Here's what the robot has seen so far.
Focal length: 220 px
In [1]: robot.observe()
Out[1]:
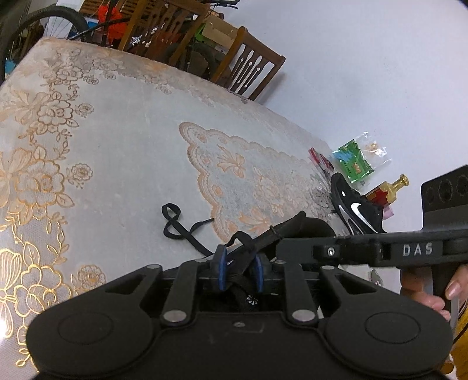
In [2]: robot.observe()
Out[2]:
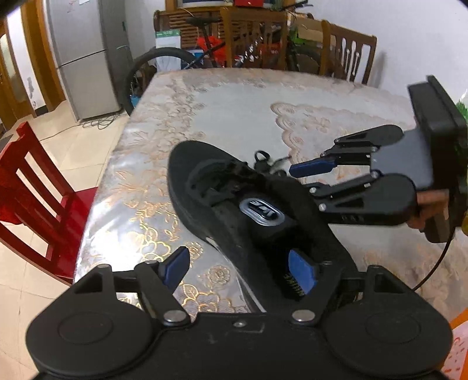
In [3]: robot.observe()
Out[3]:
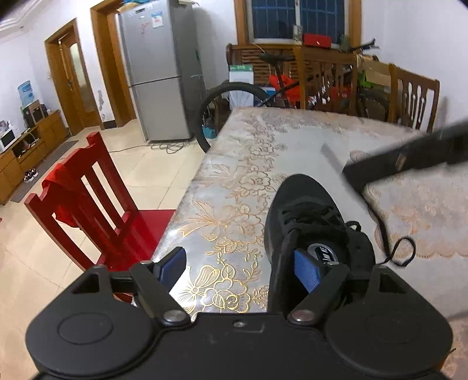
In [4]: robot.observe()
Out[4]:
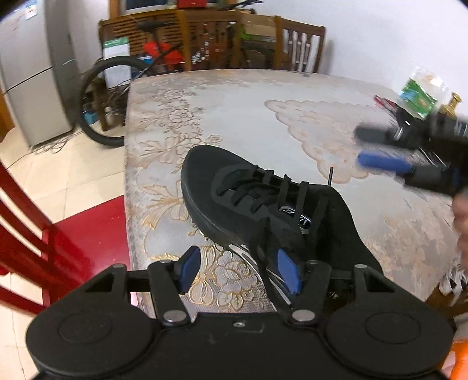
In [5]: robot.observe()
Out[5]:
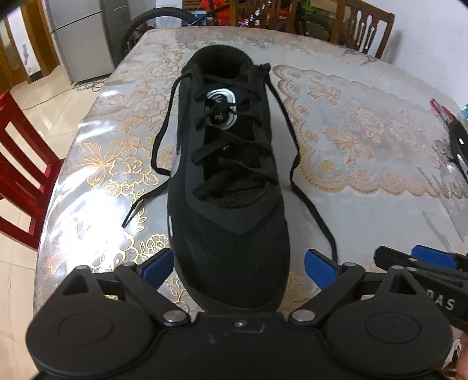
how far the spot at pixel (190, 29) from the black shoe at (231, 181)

Somewhere around 22.0 inches.

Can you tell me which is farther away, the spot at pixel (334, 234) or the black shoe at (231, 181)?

Farther: the spot at pixel (334, 234)

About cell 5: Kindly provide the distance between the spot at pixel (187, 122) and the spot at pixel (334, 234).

It's about 7.3 inches.

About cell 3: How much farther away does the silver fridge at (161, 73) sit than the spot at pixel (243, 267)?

51.9 inches farther.

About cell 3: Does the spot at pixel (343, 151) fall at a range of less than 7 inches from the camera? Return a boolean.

False

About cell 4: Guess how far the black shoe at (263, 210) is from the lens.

About 7.6 inches from the camera.

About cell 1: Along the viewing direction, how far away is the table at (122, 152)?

Roughly 9.2 inches.

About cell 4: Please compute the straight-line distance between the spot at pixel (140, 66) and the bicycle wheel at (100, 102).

roughly 18.9 inches

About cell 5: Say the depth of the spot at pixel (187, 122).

Looks like 6.1 inches.

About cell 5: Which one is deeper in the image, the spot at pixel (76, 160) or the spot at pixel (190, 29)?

I think the spot at pixel (190, 29).

